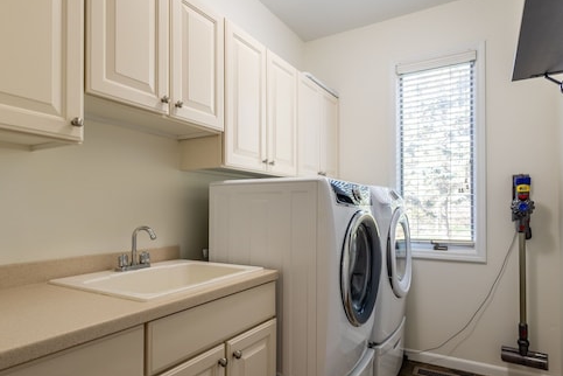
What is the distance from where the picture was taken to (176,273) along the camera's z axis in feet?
5.73

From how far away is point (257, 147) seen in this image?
2117 millimetres

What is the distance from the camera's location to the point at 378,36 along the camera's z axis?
3.03 metres

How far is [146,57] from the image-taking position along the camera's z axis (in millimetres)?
1462

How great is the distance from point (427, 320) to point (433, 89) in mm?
1819

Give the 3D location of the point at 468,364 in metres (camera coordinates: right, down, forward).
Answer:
(1.37, 1.30, 2.48)

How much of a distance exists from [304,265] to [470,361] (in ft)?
5.99

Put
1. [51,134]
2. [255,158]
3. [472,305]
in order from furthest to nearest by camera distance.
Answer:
[472,305] → [255,158] → [51,134]

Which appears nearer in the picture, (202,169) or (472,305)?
(202,169)

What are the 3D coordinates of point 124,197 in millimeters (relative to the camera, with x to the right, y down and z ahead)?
(-770, 52, 1732)

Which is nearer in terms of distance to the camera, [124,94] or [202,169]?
[124,94]

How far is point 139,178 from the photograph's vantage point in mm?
1810

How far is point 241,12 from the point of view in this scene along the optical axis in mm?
2555

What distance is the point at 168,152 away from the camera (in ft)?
6.48

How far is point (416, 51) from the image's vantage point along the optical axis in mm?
2855

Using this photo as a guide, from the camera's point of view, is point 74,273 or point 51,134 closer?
point 51,134

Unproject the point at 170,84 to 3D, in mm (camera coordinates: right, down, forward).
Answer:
(-483, -448, 1567)

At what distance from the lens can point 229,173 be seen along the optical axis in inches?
90.9

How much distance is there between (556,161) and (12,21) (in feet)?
9.54

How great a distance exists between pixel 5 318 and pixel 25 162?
2.21 feet

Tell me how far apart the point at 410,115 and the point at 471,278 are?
1357mm

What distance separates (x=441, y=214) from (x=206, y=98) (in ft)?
6.47

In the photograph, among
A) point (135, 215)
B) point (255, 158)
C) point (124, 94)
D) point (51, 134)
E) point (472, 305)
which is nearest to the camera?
point (51, 134)
